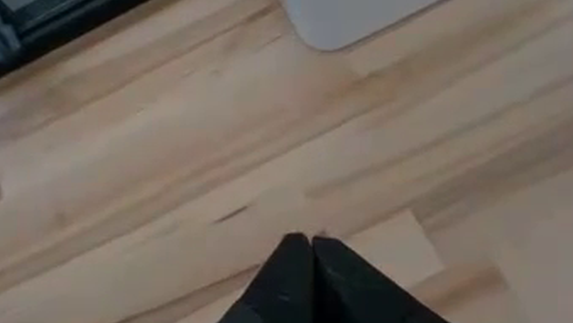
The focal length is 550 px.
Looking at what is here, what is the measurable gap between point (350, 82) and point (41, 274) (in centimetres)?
24.8

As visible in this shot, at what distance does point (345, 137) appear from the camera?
14.22 inches

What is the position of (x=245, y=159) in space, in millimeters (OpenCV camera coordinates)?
(-28, -1, 369)

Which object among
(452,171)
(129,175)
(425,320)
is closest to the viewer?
(425,320)

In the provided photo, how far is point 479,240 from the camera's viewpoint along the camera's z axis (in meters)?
0.320

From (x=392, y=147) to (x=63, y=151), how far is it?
238 mm

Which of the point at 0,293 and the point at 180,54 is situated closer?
the point at 0,293

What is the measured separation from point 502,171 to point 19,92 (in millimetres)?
362

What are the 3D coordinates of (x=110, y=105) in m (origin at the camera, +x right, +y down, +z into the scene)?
(-0.133, -0.042, 0.407)

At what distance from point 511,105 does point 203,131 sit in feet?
0.665

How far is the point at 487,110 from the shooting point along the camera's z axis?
351 millimetres

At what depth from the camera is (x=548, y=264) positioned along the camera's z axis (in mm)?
308

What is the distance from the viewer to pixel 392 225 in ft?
1.093

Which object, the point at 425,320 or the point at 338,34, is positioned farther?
the point at 338,34

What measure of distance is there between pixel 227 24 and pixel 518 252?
0.256 meters

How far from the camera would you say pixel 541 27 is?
36.7 cm

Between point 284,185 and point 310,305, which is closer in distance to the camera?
point 310,305

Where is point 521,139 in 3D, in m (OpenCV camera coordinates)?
(0.143, -0.013, 0.339)

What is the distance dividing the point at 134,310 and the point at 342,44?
0.737 ft

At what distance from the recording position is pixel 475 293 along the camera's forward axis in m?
0.309

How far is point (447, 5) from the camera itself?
15.21 inches

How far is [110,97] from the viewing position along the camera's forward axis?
0.410 metres

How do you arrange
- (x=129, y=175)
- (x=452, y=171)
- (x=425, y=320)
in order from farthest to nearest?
1. (x=129, y=175)
2. (x=452, y=171)
3. (x=425, y=320)
